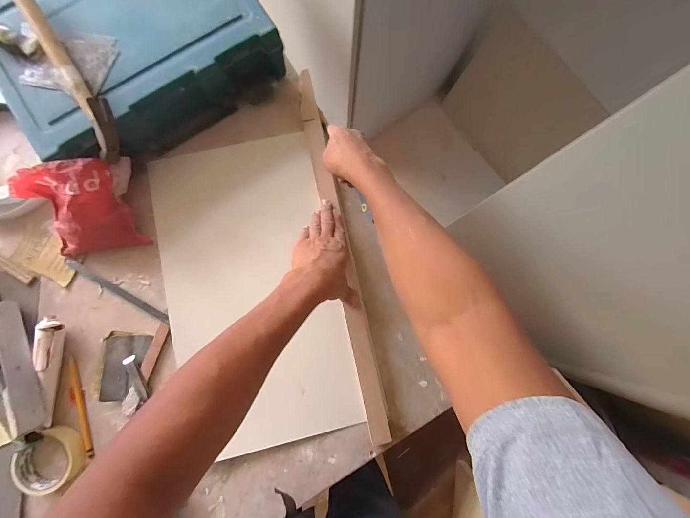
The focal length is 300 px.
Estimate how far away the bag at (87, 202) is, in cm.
48.8
